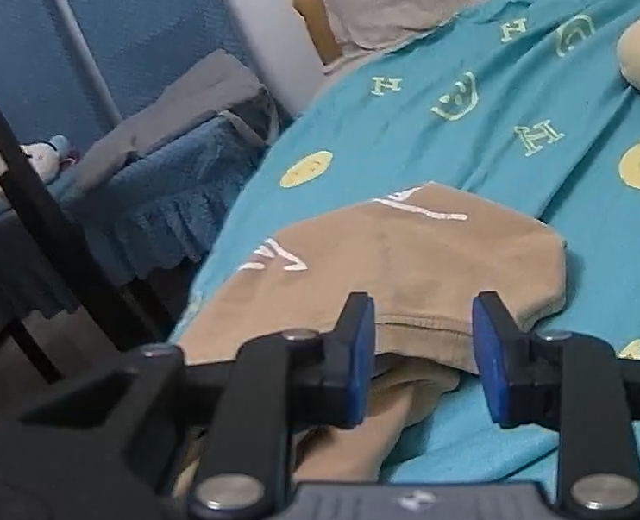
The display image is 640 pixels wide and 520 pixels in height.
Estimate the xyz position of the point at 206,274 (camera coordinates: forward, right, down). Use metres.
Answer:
(0.699, -0.124, 0.018)

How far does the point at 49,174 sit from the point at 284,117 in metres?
0.564

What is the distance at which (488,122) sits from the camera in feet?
1.996

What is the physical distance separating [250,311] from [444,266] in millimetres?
115

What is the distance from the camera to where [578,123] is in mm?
535

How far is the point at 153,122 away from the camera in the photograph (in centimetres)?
123.4

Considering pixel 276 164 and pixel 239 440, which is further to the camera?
pixel 276 164

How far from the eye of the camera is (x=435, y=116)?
2.218 ft

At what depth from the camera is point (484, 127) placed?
1.978ft

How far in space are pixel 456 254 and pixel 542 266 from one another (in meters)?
0.055

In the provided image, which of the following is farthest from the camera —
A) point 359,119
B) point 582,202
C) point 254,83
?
point 254,83

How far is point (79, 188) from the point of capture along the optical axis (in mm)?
1145

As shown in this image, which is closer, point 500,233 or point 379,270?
point 379,270

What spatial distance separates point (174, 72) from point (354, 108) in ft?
2.329

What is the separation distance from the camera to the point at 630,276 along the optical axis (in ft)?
1.198

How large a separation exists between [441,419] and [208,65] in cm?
113.7

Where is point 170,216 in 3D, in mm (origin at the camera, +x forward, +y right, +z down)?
(1170, -277, -74)

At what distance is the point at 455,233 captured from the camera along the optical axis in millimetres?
399

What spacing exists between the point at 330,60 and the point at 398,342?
969 millimetres

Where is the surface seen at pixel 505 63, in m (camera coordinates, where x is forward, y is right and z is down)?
(0.715, 0.219, -0.232)

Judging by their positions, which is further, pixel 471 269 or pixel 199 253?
pixel 199 253

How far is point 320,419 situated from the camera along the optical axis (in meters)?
0.100

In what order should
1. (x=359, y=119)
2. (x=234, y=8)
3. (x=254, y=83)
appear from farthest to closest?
(x=234, y=8)
(x=254, y=83)
(x=359, y=119)
